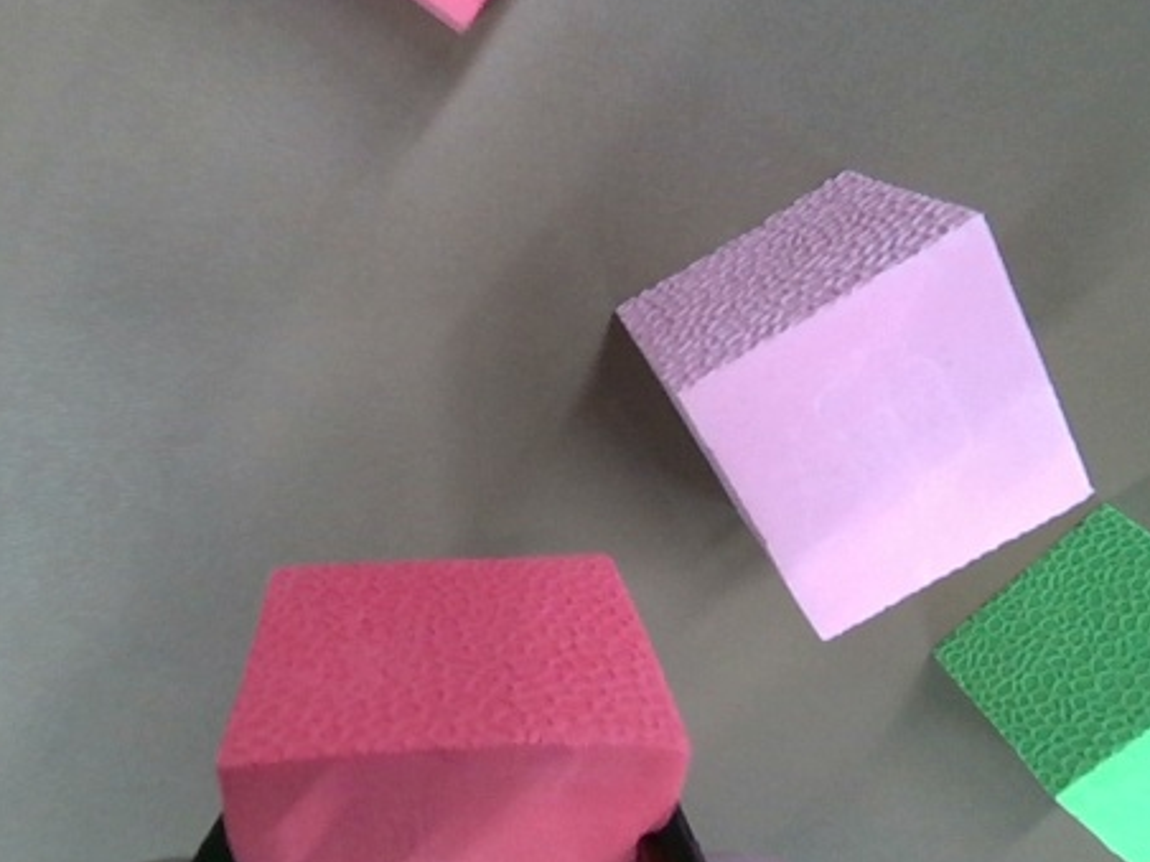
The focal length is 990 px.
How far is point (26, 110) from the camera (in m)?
0.201
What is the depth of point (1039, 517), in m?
0.187
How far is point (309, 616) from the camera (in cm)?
14.4
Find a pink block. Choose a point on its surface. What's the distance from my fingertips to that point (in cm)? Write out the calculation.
Where the fingertips would meet: at (457, 799), depth ≈ 16.4 cm
Pink block: at (863, 397), depth ≈ 17.5 cm
Ahead = object depth - fingertip depth = 17.5 - 16.4 = 1.1 cm
Right of the fingertips ≈ 7.2 cm
Down from the fingertips ≈ -6.7 cm
Total distance = √(ahead² + right² + down²) = √(1.1² + 7.2² + (-6.7)²) = 9.9 cm
